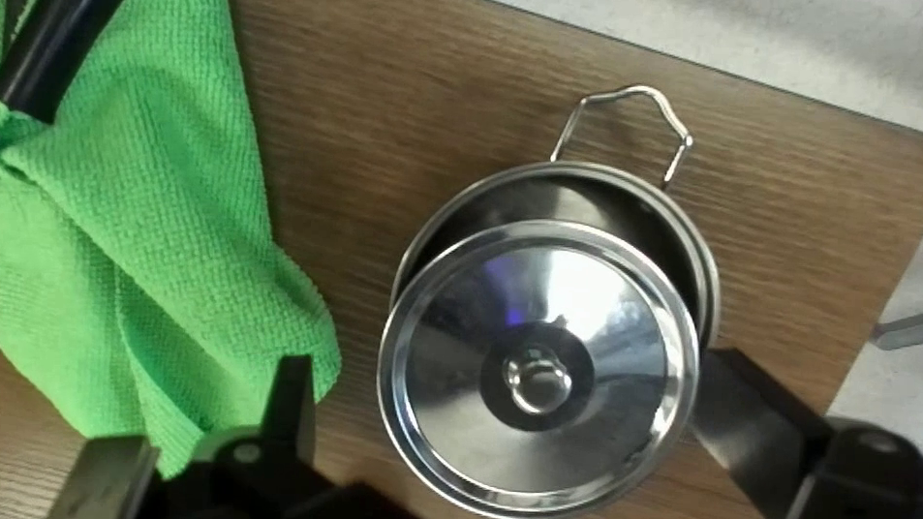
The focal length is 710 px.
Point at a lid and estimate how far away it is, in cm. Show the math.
Location: (540, 342)
Edges: (383, 413), (692, 323)
Size in the image = sqrt((692 - 383)**2 + (413 - 323)**2) = 322 px
True size ~ 9.8 cm
Depth = focal length * true size / size in the image = 710 * 9.8 / 322 = 21.6 cm
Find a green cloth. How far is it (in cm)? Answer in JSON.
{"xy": [102, 325], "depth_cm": 23.0}
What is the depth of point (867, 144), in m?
0.229
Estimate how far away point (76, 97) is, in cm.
21.4
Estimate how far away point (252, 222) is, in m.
0.232
